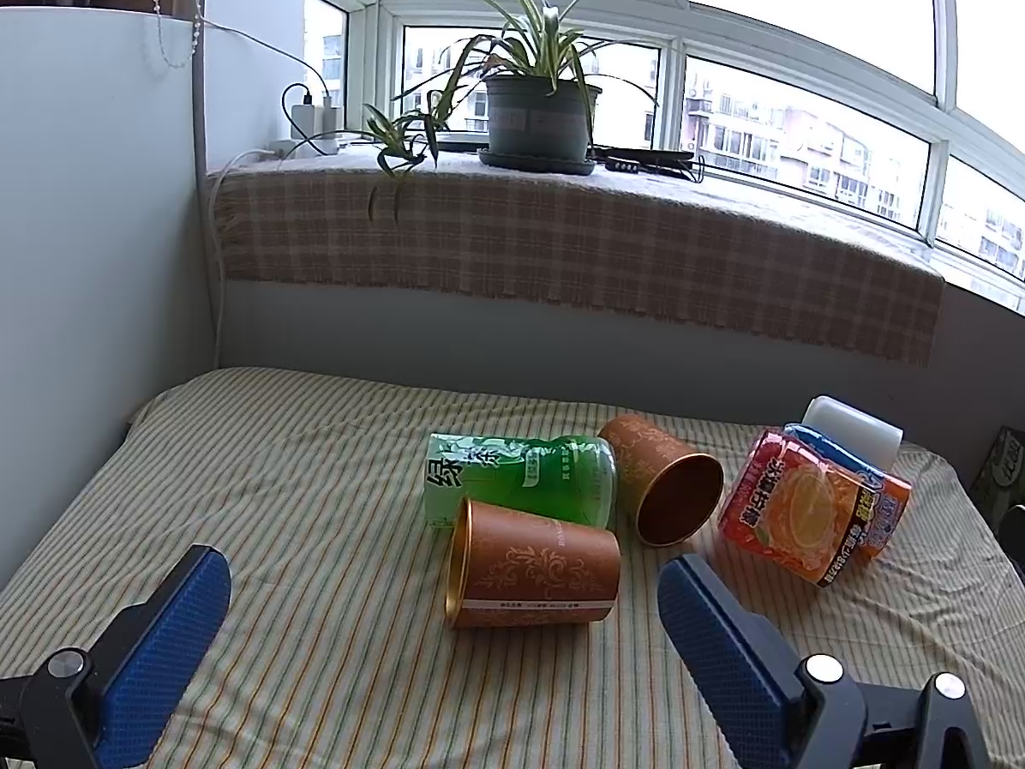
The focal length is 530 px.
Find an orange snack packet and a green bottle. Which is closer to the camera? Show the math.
Orange snack packet: at (796, 507), depth ≈ 27.3 cm
Green bottle: at (563, 477), depth ≈ 31.1 cm
Depths: 27.3 < 31.1
Closer to the camera: orange snack packet
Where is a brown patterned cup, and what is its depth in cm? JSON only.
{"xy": [515, 569], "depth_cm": 24.7}
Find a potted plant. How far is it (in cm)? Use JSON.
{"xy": [530, 66], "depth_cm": 53.2}
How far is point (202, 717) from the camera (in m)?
0.21
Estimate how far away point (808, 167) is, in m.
1.05
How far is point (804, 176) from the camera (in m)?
1.06
